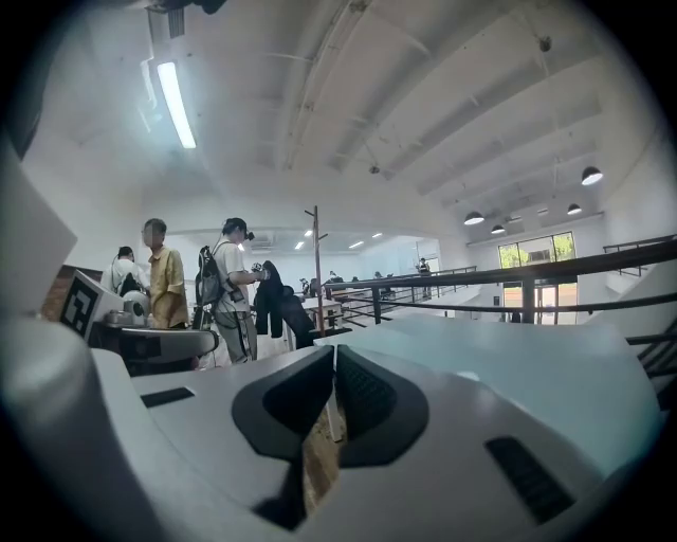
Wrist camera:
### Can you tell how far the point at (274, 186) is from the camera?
around 2.90 meters

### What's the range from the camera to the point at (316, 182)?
around 3.24 meters

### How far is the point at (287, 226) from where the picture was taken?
around 3.06 meters

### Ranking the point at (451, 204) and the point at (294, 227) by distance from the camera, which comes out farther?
the point at (451, 204)

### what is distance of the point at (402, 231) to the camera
around 4.31 meters

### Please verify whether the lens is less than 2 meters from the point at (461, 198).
nope

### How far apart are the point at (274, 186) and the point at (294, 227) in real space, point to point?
around 0.93 meters

